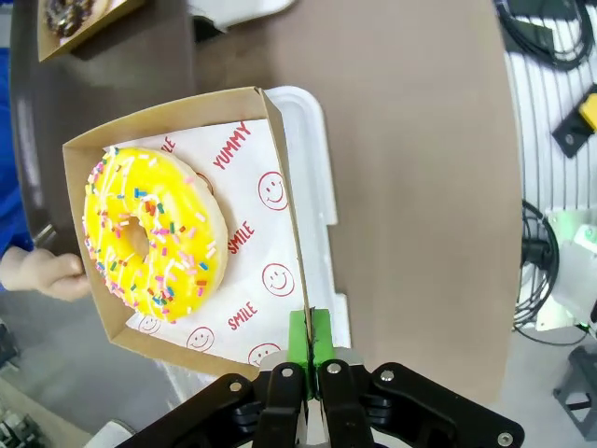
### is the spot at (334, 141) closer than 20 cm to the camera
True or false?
false

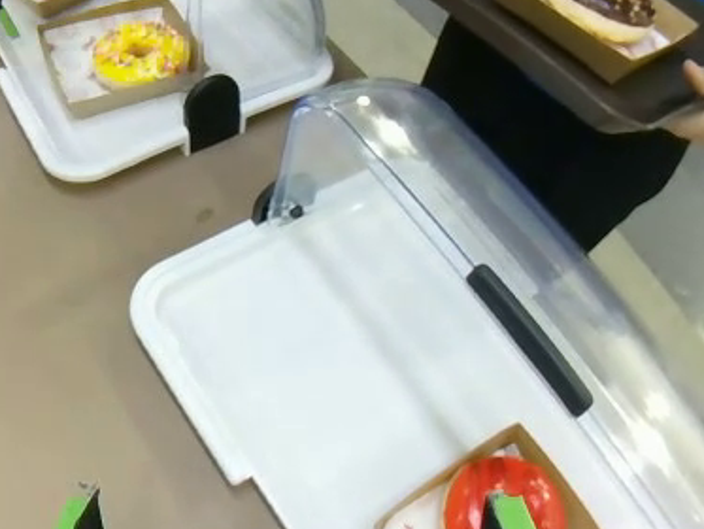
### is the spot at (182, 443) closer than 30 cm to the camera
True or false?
false

